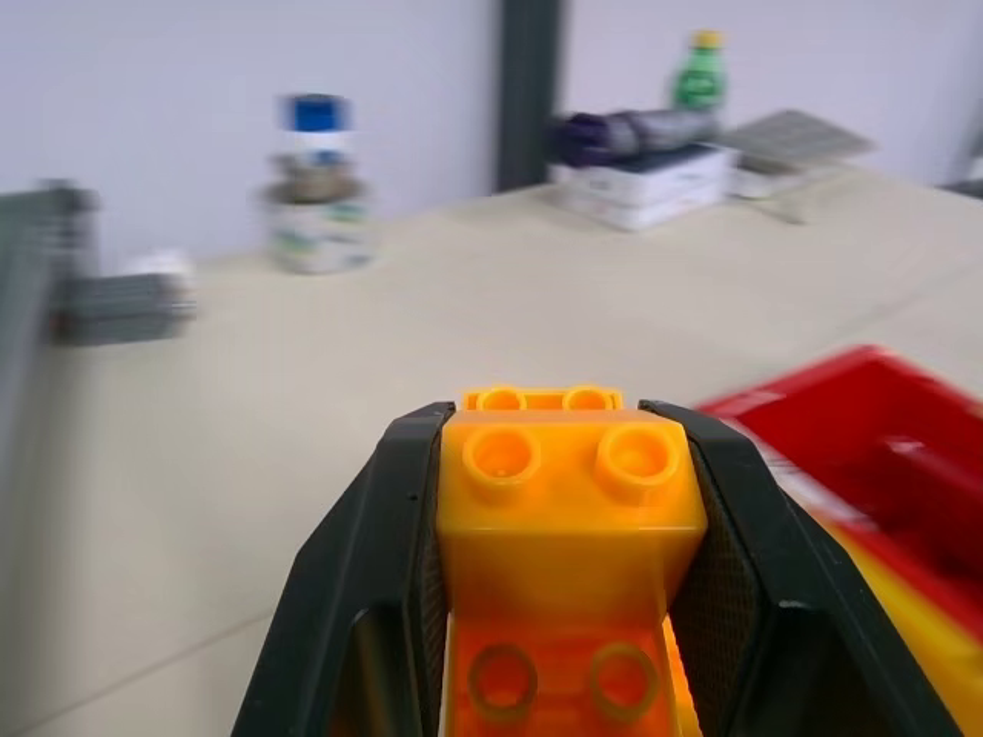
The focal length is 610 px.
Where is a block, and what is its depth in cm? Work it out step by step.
Location: (567, 524)
Edges: (444, 562), (688, 562)
Size in pixels = 688 - 444 = 244 px
Physical size ~ 2.9 cm
Distance from the camera = focal length * physical size / size in pixels = 610 * 2.9 / 244 = 7.2 cm
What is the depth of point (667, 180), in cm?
62.1
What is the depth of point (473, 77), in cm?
77.5
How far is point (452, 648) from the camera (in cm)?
7.6
